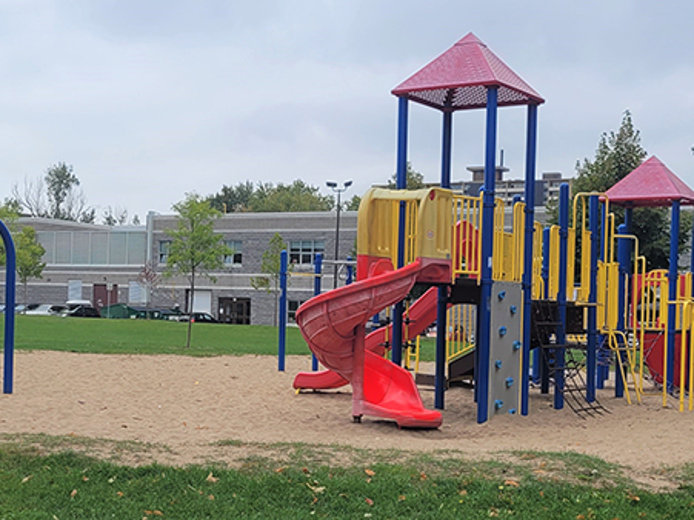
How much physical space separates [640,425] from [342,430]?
3.85m

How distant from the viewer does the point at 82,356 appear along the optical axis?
22.5m

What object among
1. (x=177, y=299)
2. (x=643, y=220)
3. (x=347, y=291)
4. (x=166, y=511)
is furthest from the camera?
(x=177, y=299)

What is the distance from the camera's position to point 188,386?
16.2m

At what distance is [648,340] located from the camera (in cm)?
1791

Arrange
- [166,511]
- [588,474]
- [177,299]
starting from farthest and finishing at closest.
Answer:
[177,299] → [588,474] → [166,511]

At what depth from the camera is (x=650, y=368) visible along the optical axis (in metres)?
17.4

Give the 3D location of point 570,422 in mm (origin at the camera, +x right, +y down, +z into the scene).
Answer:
(2719, 1985, 13267)

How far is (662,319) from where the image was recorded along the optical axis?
704 inches

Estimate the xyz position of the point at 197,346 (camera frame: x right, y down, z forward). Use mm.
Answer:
(-4051, 2355, 28920)

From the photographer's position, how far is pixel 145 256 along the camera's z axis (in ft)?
213

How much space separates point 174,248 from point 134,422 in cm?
3053

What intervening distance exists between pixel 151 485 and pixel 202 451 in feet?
5.09

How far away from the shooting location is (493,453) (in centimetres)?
982

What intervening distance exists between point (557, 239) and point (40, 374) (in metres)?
8.57

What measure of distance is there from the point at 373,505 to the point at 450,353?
8590mm

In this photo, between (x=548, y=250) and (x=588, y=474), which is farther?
(x=548, y=250)

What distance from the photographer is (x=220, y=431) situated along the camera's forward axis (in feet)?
35.9

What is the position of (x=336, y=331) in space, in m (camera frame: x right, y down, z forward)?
(-0.13, 0.80, 11.99)

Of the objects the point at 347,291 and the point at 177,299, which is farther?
the point at 177,299

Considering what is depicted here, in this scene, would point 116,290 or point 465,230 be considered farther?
point 116,290

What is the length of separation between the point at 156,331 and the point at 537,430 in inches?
1128

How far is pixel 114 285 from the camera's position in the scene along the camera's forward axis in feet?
215
